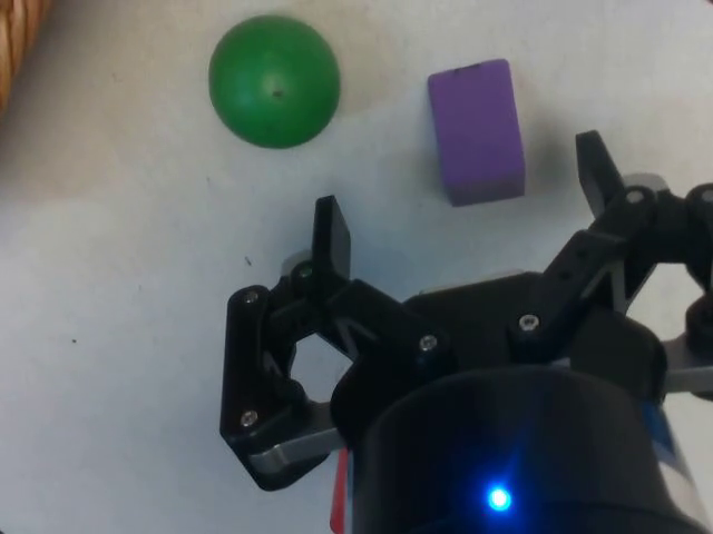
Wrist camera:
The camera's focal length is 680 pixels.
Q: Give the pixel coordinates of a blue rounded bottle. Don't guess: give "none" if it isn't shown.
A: none
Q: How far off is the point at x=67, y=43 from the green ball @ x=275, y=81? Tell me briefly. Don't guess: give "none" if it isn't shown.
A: About 9.2 centimetres, straight-line.
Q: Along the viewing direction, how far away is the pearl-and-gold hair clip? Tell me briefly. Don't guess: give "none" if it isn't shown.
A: none
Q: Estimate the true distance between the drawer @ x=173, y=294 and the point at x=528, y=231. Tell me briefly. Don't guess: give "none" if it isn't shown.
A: none
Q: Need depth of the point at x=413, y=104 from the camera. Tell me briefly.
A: The point at x=413, y=104 sits about 25.4 centimetres away.
